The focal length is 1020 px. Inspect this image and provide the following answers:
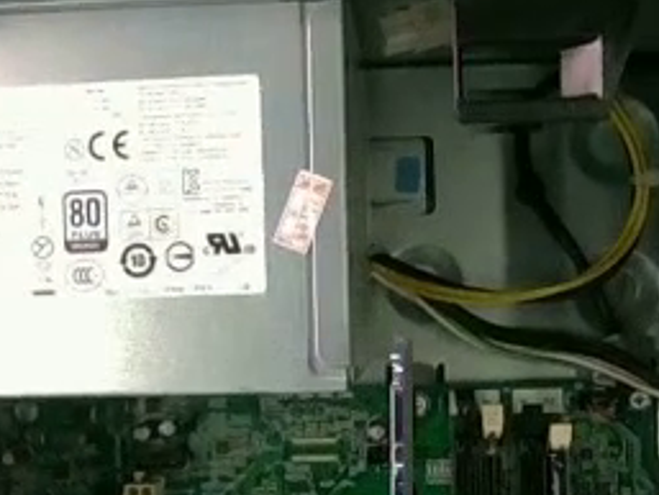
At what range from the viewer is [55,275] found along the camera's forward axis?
201 mm

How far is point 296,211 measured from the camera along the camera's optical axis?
19.7cm

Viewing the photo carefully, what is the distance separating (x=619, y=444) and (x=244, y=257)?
18.1 cm

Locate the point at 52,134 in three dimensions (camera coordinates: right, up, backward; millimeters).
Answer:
(-54, 22, -202)

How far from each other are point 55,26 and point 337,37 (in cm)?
5.5

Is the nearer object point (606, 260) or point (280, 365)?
point (280, 365)

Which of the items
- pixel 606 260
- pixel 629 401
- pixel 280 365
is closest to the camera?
pixel 280 365

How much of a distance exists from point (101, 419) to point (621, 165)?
195 mm

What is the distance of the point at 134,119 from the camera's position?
0.201 m

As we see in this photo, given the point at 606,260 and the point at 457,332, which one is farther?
the point at 457,332

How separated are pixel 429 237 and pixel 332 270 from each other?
0.505 ft

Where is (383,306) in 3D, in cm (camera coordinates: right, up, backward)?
(1.8, -2.0, -34.5)

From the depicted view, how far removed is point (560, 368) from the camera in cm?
33.4

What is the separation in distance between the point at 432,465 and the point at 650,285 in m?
0.095

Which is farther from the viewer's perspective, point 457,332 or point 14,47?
point 457,332

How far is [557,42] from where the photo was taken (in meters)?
0.199

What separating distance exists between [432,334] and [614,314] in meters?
0.061

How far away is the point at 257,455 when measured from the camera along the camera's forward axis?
13.21 inches

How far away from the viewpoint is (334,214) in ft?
0.645

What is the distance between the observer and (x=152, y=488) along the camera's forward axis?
0.328 meters

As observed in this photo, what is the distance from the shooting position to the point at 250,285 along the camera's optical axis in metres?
0.197

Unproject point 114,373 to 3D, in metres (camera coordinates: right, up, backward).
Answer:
(-0.042, -0.025, -0.199)

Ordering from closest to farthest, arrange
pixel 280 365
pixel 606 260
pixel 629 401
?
pixel 280 365, pixel 606 260, pixel 629 401
